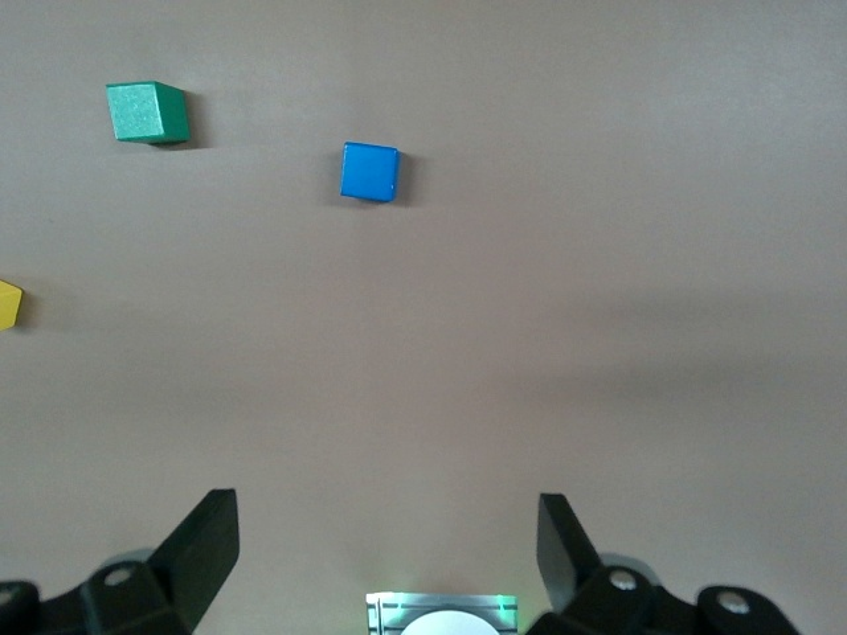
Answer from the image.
The width of the blue cube at (368,171) is 5 centimetres.
The range from the camera to the blue cube at (368,171) is 49 centimetres.
